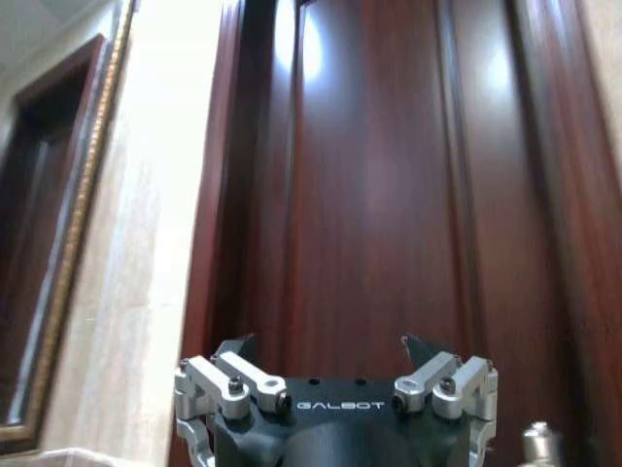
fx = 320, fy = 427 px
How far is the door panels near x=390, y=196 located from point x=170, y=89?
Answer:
Around 83.2 cm.
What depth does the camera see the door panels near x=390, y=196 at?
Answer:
Around 69.8 cm.
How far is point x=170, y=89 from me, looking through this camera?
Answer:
Around 108.7 cm.
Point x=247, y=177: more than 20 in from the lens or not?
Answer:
Yes.
